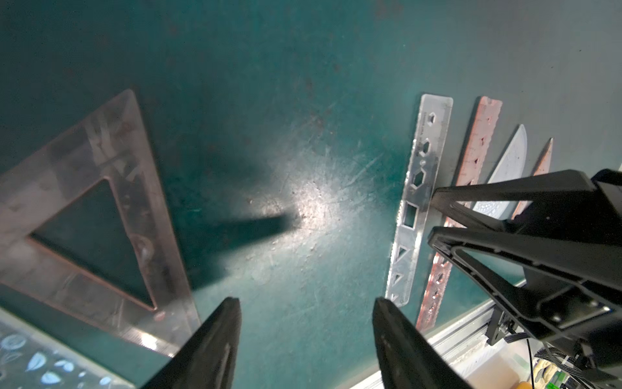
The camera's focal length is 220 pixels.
lateral move to align with the ruler at (489,107) = 13.9 cm to the right
the ruler at (489,107) distance along gripper axis = 11.3 cm
